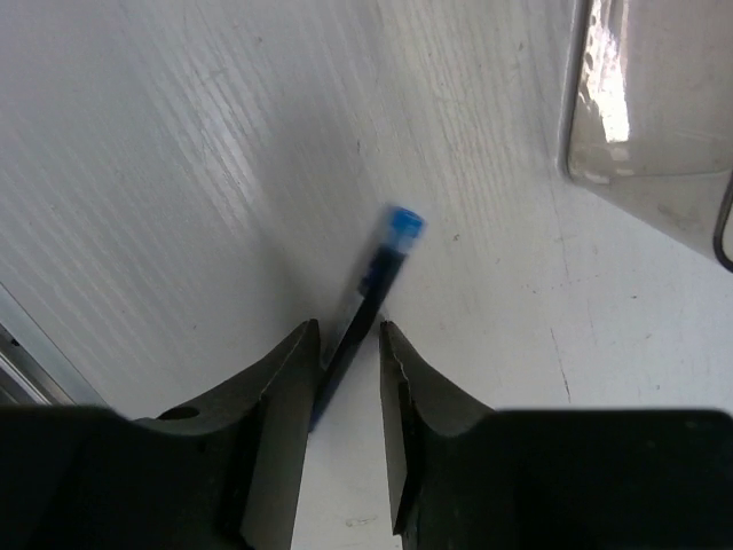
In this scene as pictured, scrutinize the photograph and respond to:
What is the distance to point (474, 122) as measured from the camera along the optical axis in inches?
4.82

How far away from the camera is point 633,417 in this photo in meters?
0.033

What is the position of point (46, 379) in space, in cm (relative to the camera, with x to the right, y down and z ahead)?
(-11.1, 3.4, 15.4)

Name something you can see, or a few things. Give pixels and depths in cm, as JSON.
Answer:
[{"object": "desk", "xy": [172, 138], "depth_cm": 11.9}, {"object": "blue-capped pen", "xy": [372, 281], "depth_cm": 14.2}]

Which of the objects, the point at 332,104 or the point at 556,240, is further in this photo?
the point at 556,240

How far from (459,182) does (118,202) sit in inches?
3.83

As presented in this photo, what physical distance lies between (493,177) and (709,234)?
60 millimetres

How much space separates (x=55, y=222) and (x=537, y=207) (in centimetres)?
14.1

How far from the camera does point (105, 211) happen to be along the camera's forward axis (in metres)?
0.127

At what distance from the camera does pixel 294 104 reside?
0.117 m

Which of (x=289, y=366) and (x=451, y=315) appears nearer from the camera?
(x=289, y=366)

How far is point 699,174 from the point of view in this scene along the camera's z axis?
133mm

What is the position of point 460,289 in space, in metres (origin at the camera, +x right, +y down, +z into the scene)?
(0.030, 0.002, 0.145)

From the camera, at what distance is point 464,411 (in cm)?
7.7

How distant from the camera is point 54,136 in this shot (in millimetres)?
117

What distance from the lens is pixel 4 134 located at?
0.380 feet

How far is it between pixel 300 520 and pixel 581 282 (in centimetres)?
14.9

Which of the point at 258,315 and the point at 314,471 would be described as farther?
the point at 314,471
